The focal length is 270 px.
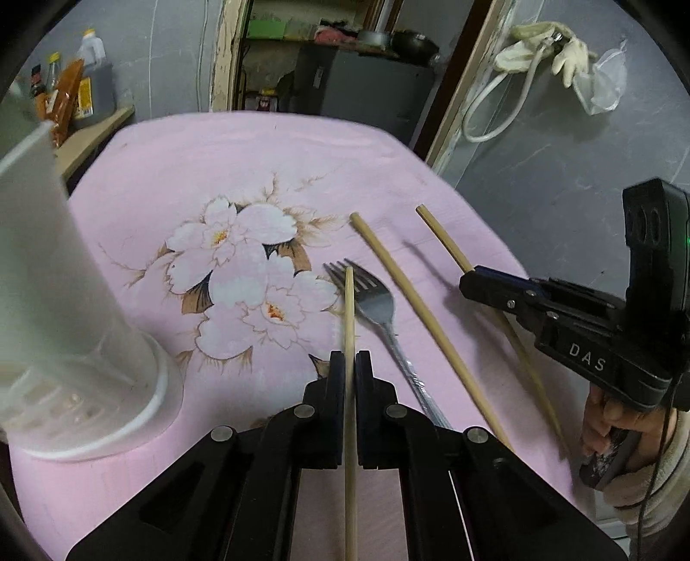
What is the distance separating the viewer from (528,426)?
0.453 feet

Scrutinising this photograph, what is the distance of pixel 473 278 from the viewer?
0.15 meters

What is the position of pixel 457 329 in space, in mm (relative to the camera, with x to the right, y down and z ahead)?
(78, 27, 174)

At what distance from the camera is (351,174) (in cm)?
26.7

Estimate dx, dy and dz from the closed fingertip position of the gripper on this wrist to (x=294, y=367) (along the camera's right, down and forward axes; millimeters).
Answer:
(-27, 5, 2)

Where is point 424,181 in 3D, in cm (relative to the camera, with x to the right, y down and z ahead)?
(9.4, -13.3, 29.2)

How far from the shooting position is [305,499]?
9.4 centimetres

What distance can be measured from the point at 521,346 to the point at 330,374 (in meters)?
0.15

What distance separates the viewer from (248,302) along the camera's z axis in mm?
148

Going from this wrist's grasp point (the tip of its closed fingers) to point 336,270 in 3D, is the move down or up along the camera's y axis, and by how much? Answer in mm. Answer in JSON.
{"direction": "up", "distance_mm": 49}

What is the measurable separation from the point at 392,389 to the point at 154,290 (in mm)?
151

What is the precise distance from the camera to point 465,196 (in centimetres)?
87.7

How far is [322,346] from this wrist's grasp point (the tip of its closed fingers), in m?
0.02

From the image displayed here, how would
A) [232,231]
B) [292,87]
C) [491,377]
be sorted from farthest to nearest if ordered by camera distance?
[292,87] → [232,231] → [491,377]

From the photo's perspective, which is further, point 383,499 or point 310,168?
point 310,168

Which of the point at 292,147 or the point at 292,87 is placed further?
the point at 292,87

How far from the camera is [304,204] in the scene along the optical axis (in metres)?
0.22

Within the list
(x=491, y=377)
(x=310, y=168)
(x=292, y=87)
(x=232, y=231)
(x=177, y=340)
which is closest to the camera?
(x=177, y=340)

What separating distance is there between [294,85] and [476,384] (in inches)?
60.09

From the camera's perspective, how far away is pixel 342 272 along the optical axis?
0.18 m

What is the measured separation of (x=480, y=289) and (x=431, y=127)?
2.926 feet

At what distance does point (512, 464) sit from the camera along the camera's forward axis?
5.1 centimetres

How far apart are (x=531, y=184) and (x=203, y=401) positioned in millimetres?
882

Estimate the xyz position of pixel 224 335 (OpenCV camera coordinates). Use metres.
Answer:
(-0.067, 0.024, 0.132)

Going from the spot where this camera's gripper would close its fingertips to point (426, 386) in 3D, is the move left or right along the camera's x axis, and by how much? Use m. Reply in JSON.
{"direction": "right", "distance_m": 0.048}

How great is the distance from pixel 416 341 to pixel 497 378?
0.07 metres

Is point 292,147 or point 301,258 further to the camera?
point 292,147
